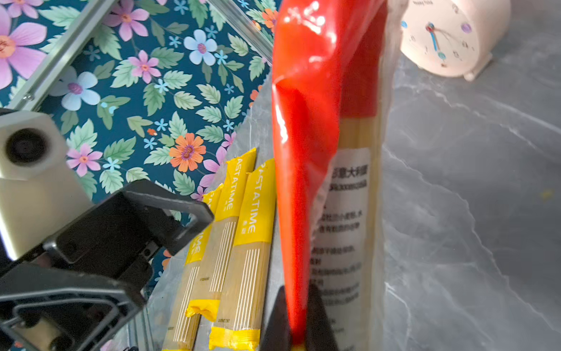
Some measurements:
Estimate the true distance between pixel 127,127 and pixel 84,38. Use inches.
=> 7.4
How far into the scene is pixel 556,346, counting from the camera in inches?
=> 5.8
Compare the depth of pixel 34,320 and pixel 127,127; which is closer to the camera?
=> pixel 34,320
Not the pixel distance, the real one: how far is pixel 191,307 from pixel 34,320 in inches?
=> 12.3
How much deeper does pixel 89,102 sit in the image than pixel 510,119 in inches?
=> 14.2
